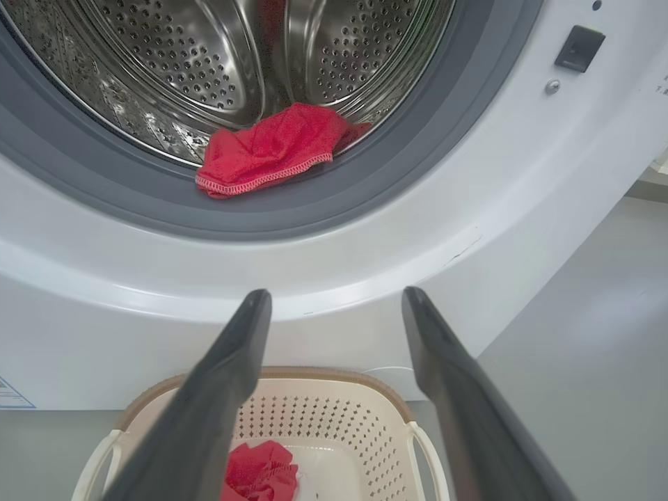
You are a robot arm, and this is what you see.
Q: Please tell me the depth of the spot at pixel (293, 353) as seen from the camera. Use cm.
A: 34.4 centimetres.
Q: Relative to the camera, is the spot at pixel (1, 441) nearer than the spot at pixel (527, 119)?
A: No.
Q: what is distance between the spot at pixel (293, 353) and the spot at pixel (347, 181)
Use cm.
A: 19.3 centimetres.
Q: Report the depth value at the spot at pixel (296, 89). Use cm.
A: 49.9 centimetres.
